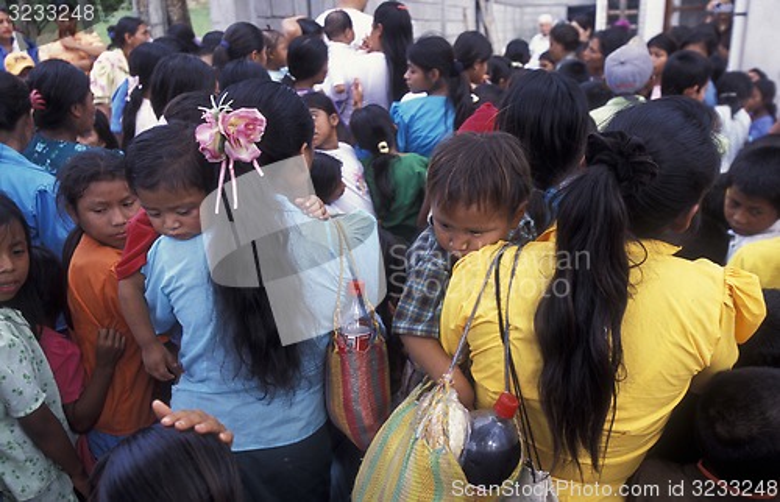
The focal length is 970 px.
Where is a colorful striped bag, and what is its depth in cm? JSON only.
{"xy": [356, 373], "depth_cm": 169.1}
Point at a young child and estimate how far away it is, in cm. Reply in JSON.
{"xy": [99, 289], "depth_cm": 183.0}
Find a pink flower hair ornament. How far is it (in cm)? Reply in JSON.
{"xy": [230, 139], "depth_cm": 155.3}
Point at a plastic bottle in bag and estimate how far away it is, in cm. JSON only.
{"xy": [492, 443], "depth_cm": 140.8}
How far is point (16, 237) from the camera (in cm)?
178.3
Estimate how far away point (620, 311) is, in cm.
140.9
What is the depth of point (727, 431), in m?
1.480
